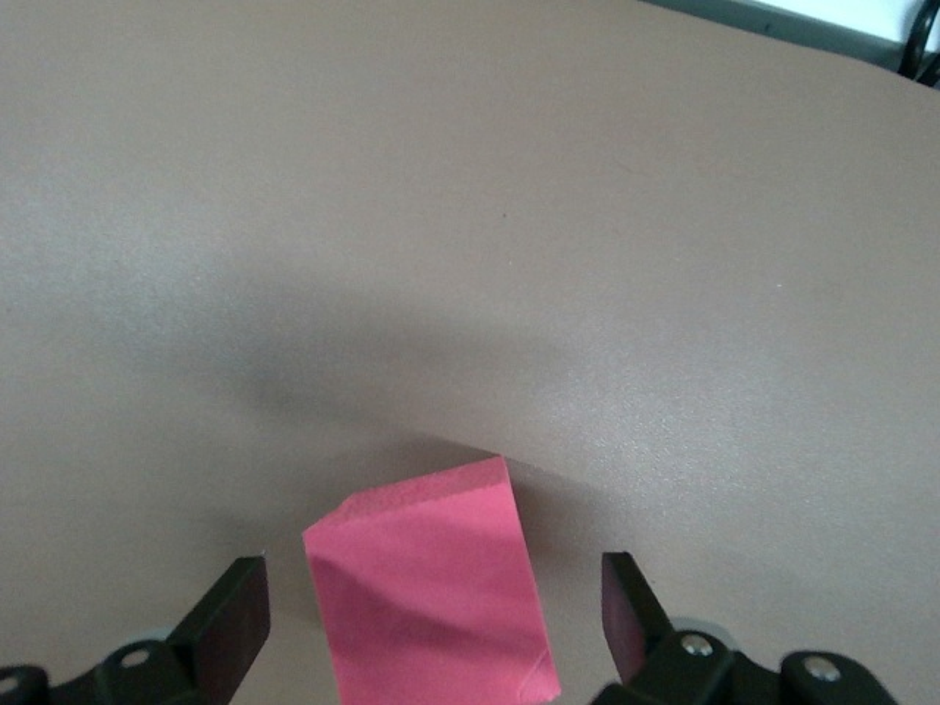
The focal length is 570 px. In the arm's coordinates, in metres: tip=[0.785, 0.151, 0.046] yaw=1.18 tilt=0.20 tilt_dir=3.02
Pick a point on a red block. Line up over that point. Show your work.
Red block: pixel (435, 595)
Where the gripper would land: (435, 561)
Gap right in the picture ~ 0.000 m
Gap up in the picture ~ -0.006 m
Picture right, in the arm's axes = (cos(yaw), sin(yaw)) = (cos(1.18), sin(1.18)) = (0.381, 0.925)
Picture up, in the arm's axes = (-sin(yaw), cos(yaw)) = (-0.925, 0.381)
Move = gap right * picture right + gap up * picture up = 0.000 * (0.381, 0.925) + (-0.006) * (-0.925, 0.381) = (0.006, -0.002) m
Target = tip + move = (0.785, 0.151) + (0.006, -0.002) = (0.791, 0.149) m
Length of the move = sqrt(0.006**2 + (-0.002)**2) = 0.006 m
Lined up before moving (within 0.02 m)? 0.006 < 0.02, so yes
